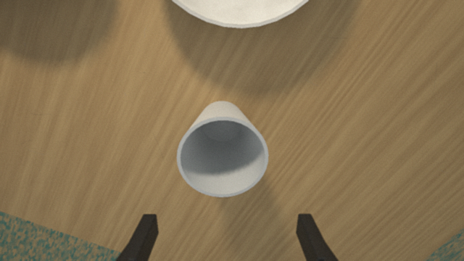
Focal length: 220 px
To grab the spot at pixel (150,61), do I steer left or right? left
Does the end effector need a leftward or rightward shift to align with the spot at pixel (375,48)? right
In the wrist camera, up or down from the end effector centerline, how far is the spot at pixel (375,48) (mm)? 98 up
